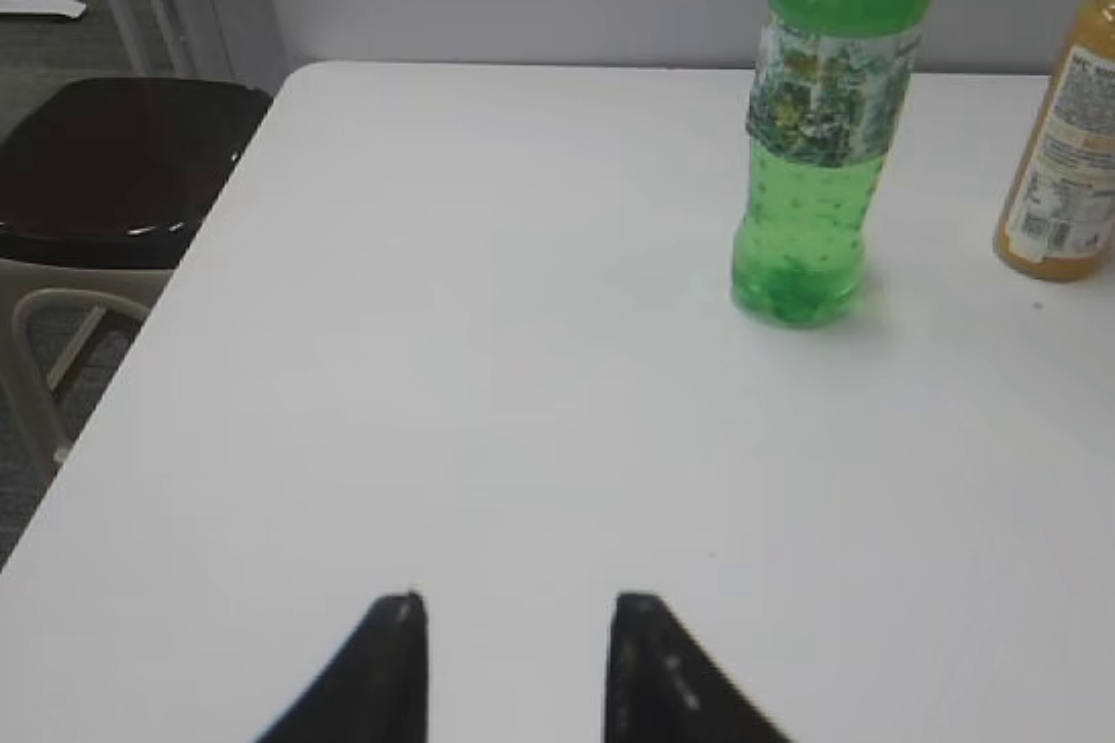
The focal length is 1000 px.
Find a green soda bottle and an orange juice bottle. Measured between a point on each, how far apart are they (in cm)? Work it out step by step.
Green soda bottle: pixel (819, 137), depth ≈ 40.3 cm
Orange juice bottle: pixel (1079, 137), depth ≈ 43.7 cm
Difference in the image plane ≈ 12.3 cm
Depth difference = 43.7 − 40.3 = 3.4 cm
Straight-line distance = √(difference in the image plane² + depth difference²) = √(12.3² + 3.4²) = 12.8 cm
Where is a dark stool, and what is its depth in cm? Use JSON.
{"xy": [103, 188], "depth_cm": 86.5}
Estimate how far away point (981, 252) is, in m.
0.506
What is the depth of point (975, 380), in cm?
44.7
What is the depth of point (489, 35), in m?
0.642
